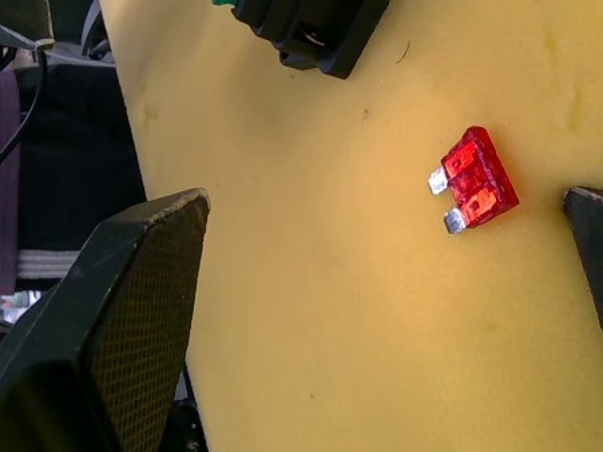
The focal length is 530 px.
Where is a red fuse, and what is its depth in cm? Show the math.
Position in the image: (476, 178)
Endpoints: (452, 147), (486, 221)
Size in pixels = sqrt((486 - 452)^2 + (221 - 147)^2) = 81 px
Real size ≈ 1.7 cm
Distance = focal length * real size / size in pixels = 530 * 1.7 / 81 = 11.1 cm
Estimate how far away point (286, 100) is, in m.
0.18
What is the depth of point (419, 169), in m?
0.13
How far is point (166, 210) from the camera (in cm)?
8.3
